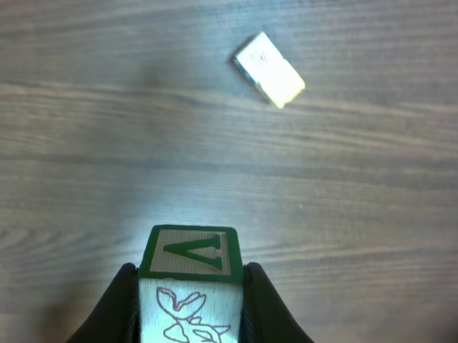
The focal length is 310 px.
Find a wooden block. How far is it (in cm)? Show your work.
Location: (190, 272)
Opposite edges: (139, 283), (241, 283)
Size in the image = 241 − 139 = 102 px
Real size ≈ 2.6 cm
Depth = focal length × real size / size in the image = 310 × 2.6 / 102 = 7.9 cm
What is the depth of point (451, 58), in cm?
29.3
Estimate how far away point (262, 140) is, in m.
0.318
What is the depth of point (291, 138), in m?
0.317
